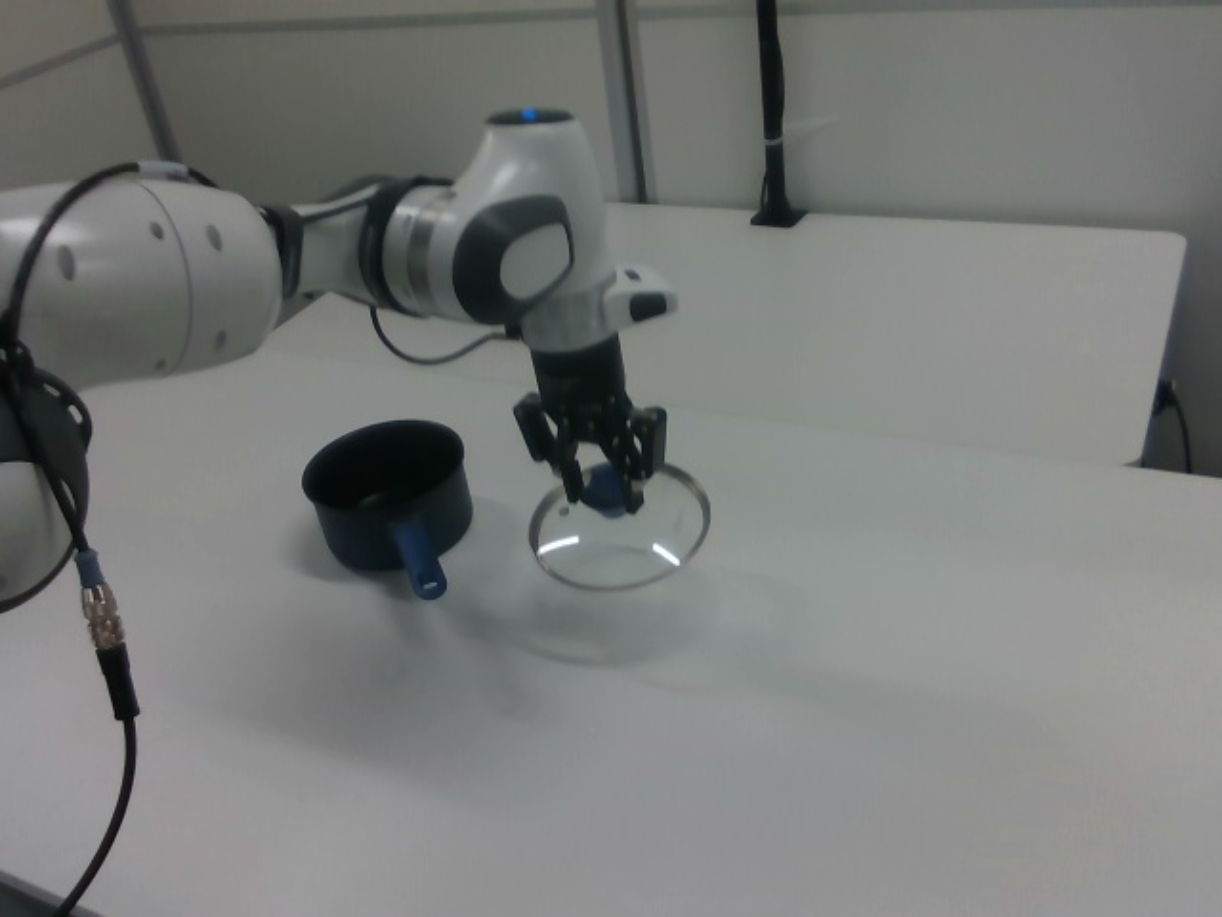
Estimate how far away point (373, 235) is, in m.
0.833
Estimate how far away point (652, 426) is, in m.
0.953
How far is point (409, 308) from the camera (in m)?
0.856
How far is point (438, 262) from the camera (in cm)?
79.6
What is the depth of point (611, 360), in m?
0.943
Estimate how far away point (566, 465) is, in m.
1.028
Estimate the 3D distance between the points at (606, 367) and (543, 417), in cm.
10.6
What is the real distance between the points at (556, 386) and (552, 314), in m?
0.070
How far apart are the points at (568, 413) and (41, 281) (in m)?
0.492
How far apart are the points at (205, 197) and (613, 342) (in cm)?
38.1
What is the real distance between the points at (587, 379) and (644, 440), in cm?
7.3
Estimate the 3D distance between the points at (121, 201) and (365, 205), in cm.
26.1
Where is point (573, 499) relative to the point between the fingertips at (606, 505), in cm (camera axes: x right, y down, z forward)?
-2.9, -0.5, 0.3
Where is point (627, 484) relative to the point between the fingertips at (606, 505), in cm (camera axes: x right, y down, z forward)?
1.8, -2.0, -4.2
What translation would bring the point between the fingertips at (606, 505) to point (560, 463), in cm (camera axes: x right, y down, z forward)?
-4.0, -3.8, -1.9
